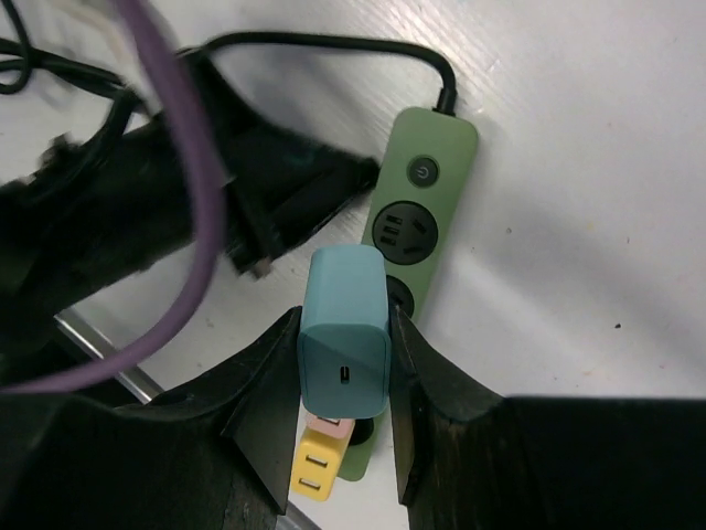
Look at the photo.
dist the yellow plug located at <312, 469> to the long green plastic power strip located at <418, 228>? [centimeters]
14.7 cm
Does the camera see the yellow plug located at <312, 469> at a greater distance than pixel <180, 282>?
no
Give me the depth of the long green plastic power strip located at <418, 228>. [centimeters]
23.7 cm
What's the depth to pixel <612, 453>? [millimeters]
31 mm
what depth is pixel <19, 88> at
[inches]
12.0 in
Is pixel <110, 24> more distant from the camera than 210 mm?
yes
